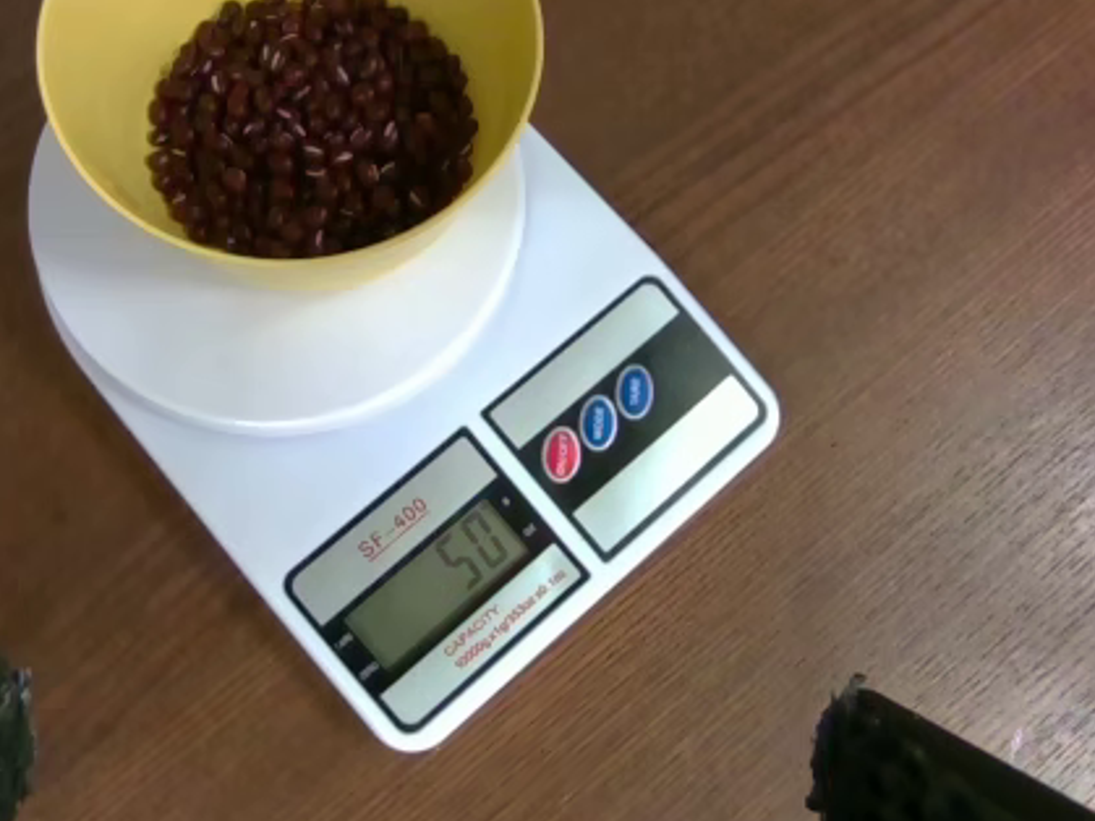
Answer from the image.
Input: To place the grey display at the small round pale-yellow plastic bowl located at [92, 61], which direction across the image would it travel, left or right?
[A] right [B] left
Output: B
Input: Starting from the small round pale-yellow plastic bowl located at [92, 61], which way in the image do you go to reach the grey display: up or down?
[A] up [B] down
Output: B
Input: Would the gripper, opening to 5 centimeters, be wide enough for the grey display?
[A] Yes [B] No
Output: A
